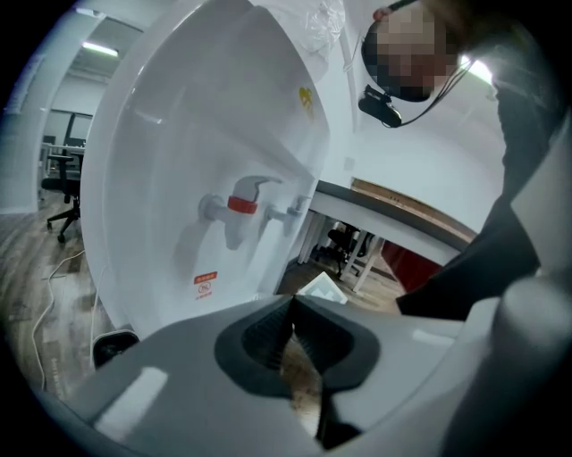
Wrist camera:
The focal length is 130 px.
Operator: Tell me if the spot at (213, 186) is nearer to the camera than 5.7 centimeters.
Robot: Nope.
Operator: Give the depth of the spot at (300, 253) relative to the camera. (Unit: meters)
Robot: 1.41 meters.
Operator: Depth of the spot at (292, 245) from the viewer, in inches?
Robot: 12 inches.
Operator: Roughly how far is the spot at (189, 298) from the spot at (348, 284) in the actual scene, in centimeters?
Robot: 149 centimeters.
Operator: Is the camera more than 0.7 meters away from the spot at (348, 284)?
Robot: Yep.
